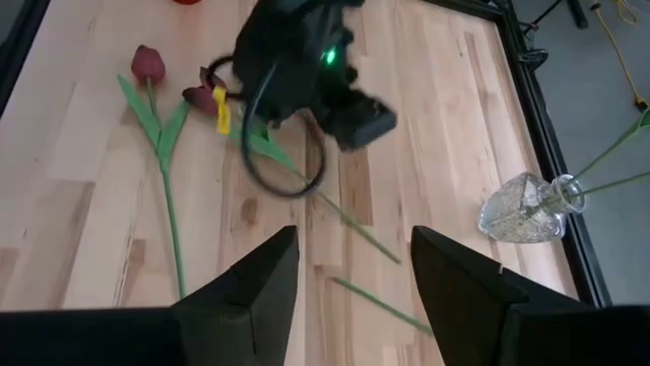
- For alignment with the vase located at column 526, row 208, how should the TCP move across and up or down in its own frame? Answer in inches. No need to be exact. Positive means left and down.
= [-9, 4]
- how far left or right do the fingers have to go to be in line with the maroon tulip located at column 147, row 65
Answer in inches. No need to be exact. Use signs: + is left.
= 9
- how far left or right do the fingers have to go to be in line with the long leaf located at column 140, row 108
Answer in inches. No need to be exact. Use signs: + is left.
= 9
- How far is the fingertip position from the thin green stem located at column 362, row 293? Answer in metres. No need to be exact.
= 0.29
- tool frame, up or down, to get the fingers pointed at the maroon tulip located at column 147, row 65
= up
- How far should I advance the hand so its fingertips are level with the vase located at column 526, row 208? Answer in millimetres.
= 259
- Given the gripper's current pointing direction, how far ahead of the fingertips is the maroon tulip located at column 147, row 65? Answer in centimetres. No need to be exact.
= 30
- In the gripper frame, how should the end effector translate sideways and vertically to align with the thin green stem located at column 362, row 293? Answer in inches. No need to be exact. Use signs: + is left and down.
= [-1, 8]
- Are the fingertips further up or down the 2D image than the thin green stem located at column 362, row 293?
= up
